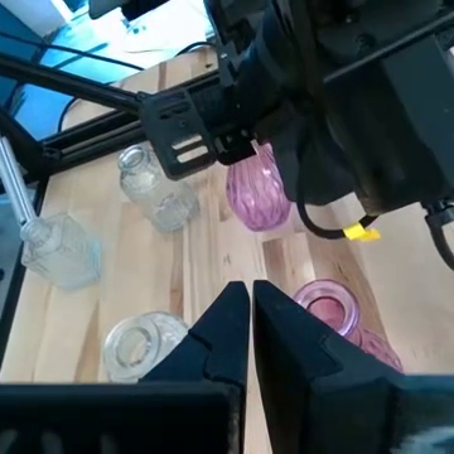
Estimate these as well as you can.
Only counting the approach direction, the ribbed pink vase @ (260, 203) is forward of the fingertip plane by 23 centimetres.
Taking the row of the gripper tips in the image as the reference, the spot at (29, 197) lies above it.
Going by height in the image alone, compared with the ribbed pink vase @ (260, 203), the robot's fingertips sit lower.
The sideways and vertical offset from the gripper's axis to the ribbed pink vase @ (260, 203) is 3 centimetres right and 5 centimetres down.
